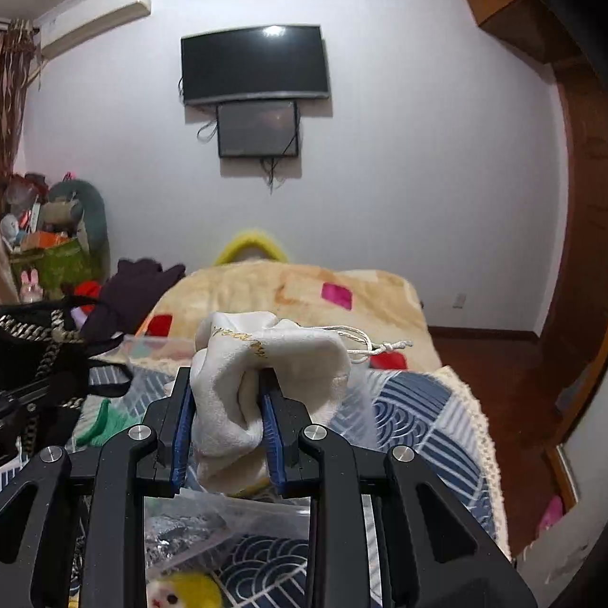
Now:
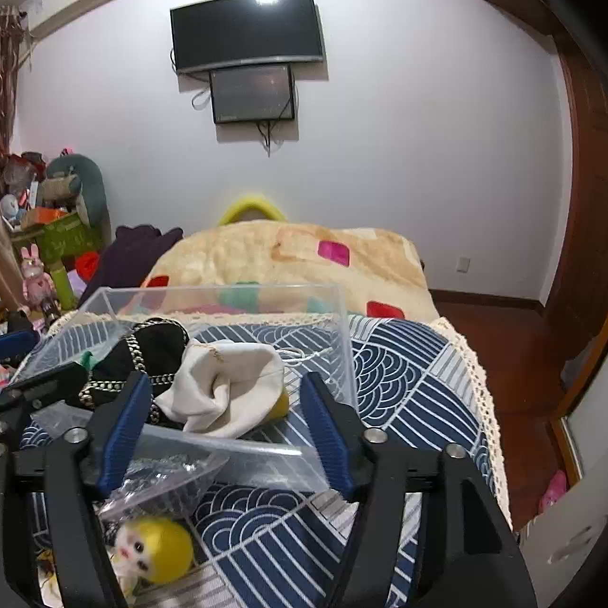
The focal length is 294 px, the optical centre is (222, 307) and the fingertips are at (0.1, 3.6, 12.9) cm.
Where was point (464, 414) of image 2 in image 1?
[467, 463]
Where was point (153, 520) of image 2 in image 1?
[184, 574]
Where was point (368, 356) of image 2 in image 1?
[379, 411]
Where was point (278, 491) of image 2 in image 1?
[298, 541]
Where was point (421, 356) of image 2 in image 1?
[429, 410]
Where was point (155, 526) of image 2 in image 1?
[185, 579]
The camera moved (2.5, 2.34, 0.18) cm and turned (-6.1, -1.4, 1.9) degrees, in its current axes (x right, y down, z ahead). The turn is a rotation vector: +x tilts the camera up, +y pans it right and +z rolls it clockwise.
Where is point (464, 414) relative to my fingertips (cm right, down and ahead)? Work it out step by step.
Match in image 1: (467, 463)
Lens distortion: too large to triangulate
Estimated depth ≈ 16.1 cm
Right of the camera ≈ 19.1 cm
Down from the camera ≈ 8.5 cm
Offset = (right, down, depth) − fingertips = (19.1, 8.5, 16.1) − (0.1, 3.6, 12.9) = (19.0, 4.9, 3.2) cm
Between the fingers? no
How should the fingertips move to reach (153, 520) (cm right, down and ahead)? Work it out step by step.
Match in image 1: (184, 574)
Lens distortion: too large to triangulate
Estimated depth ≈ 12.8 cm
Right of the camera ≈ -3.9 cm
Down from the camera ≈ 11.8 cm
Offset = (right, down, depth) − fingertips = (-3.9, 11.8, 12.8) − (0.1, 3.6, 12.9) = (-4.0, 8.2, -0.1) cm
Between the fingers? no
